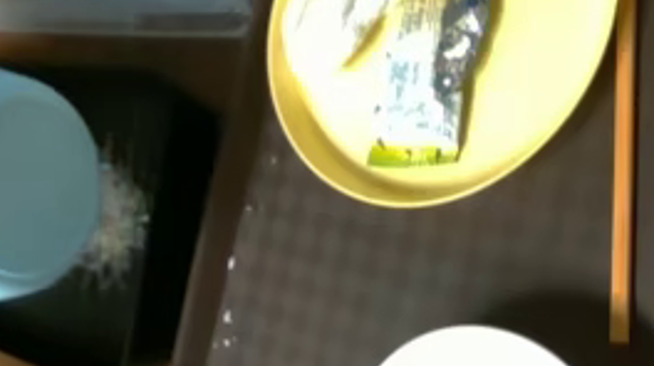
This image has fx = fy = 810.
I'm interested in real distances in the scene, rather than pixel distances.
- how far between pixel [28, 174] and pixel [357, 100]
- They're about 16.1 cm apart.
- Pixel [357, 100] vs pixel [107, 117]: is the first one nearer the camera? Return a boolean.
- true
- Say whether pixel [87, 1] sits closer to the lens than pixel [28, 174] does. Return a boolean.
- false
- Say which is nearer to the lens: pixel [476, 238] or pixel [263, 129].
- Pixel [476, 238] is nearer.
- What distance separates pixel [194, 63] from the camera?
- About 49.5 cm from the camera.
